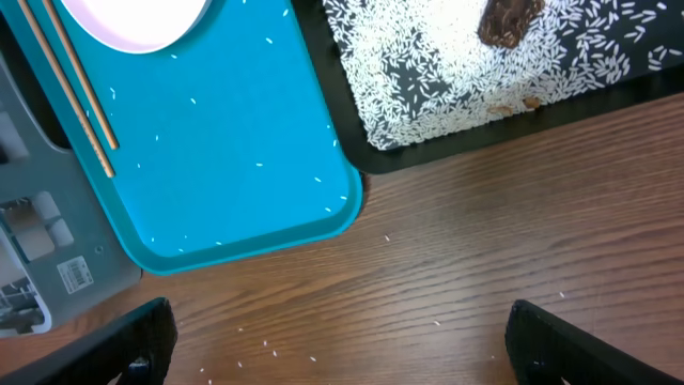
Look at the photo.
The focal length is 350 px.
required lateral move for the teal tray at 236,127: Left.
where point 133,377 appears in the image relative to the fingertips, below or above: Below.
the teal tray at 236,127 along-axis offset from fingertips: 24.2 centimeters.
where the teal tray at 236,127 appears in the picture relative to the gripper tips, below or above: Above.
